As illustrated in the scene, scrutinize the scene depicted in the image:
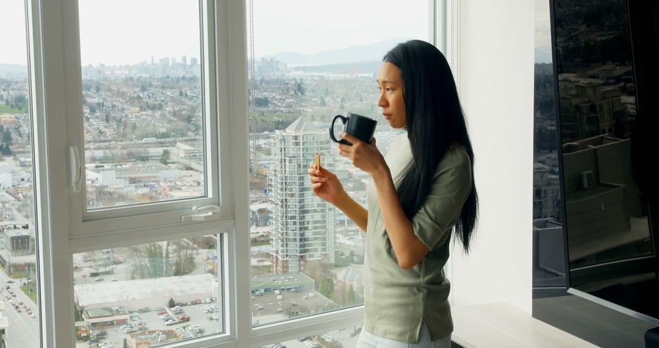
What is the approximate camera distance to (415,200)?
149cm

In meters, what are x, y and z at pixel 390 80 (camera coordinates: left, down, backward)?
(-0.15, -0.23, -1.49)

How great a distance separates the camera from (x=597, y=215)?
1.66 metres

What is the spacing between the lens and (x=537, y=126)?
219cm

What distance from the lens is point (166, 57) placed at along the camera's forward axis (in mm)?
2104

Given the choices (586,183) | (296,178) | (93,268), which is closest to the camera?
(586,183)

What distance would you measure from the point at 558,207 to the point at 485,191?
47cm

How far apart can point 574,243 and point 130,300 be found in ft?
4.78

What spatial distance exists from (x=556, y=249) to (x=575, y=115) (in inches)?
23.4

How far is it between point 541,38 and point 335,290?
4.16ft

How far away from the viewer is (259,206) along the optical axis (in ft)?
7.64

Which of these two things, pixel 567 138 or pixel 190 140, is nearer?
pixel 567 138

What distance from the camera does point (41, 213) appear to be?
6.16 feet

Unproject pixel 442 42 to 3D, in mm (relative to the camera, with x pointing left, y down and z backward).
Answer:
(-496, -580, -2688)

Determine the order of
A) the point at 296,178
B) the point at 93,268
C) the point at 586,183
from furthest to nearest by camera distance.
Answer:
the point at 296,178 > the point at 93,268 > the point at 586,183

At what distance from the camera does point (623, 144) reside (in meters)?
1.54

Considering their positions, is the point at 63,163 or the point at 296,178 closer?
the point at 63,163

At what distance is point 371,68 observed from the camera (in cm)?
258

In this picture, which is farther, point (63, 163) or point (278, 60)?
point (278, 60)

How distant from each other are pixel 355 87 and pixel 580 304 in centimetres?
120

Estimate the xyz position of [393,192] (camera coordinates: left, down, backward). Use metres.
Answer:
(-0.16, 0.04, -1.47)

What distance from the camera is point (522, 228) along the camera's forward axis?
236 centimetres

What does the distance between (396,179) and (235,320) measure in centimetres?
102
